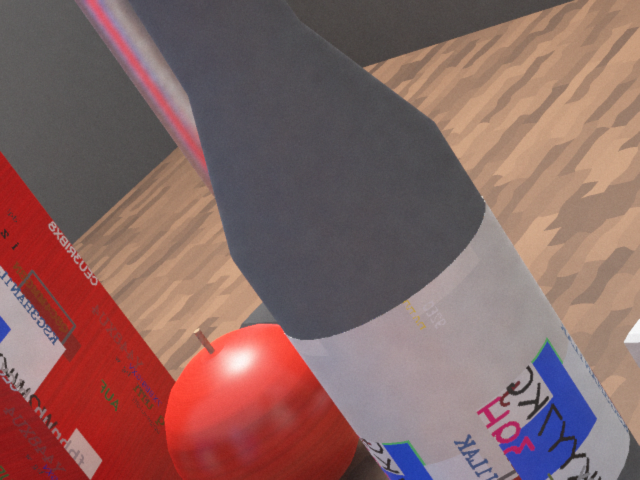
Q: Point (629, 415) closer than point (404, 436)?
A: No.
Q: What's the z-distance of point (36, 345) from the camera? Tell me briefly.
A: It's about 52 centimeters away.
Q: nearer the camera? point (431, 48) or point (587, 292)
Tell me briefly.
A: The nearer one is point (587, 292).
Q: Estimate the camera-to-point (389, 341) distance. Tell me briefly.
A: It's 33 centimeters away.
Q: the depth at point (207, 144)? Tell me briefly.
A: Approximately 33 centimeters.
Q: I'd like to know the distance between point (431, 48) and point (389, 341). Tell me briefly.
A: Around 63 centimeters, point to point.
